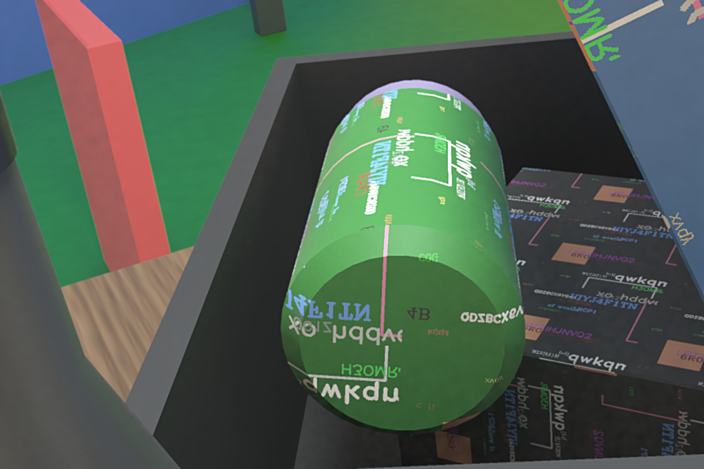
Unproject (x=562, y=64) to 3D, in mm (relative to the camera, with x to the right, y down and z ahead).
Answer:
(95, -77, 458)

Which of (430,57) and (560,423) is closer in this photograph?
(560,423)

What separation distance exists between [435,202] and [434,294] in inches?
1.12

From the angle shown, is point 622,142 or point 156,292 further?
point 156,292

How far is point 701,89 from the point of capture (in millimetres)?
219

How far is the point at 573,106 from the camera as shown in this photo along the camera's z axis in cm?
46.7

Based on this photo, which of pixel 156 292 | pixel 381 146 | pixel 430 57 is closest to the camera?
pixel 381 146

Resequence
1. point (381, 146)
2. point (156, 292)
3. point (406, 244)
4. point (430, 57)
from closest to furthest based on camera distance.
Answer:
1. point (406, 244)
2. point (381, 146)
3. point (430, 57)
4. point (156, 292)

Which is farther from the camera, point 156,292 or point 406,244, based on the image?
point 156,292

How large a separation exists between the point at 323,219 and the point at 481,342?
0.192ft

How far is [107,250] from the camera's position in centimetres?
208.3

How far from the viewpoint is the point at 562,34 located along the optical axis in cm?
45.9

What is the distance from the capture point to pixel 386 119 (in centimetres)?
34.6

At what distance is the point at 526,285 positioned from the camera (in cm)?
36.4

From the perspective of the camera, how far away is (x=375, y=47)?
3.319 meters

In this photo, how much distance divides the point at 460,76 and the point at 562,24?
9.715 ft

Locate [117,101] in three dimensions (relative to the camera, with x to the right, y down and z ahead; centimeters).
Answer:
(-35.7, -20.3, 155.3)

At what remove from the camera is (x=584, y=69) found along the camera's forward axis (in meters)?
0.459

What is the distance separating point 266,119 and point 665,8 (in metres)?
0.221

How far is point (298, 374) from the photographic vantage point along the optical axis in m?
0.288

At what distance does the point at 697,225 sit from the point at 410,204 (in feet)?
0.254

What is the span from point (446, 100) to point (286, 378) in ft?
0.404

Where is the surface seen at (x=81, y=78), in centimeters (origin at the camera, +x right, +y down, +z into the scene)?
(-44.2, -25.5, 166.3)
